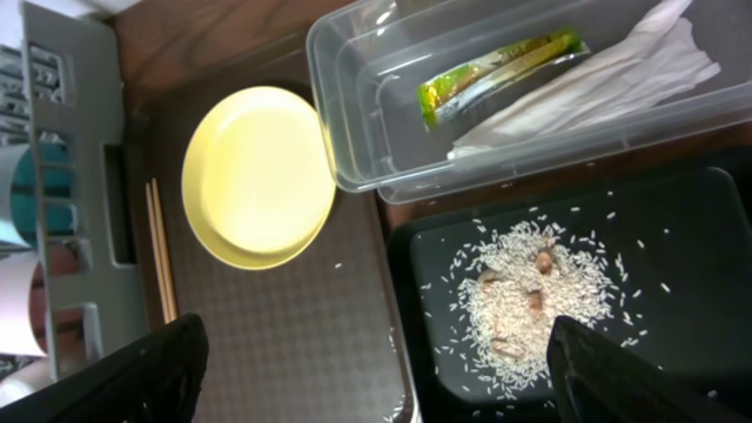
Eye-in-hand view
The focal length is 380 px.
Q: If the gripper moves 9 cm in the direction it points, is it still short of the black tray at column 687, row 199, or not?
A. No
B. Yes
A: B
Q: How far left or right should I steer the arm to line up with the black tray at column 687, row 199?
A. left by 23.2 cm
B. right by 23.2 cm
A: B
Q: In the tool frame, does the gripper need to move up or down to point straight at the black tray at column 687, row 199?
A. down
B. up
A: A
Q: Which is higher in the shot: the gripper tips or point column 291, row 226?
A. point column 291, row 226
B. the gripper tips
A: A
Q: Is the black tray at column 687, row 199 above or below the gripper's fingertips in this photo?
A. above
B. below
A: A
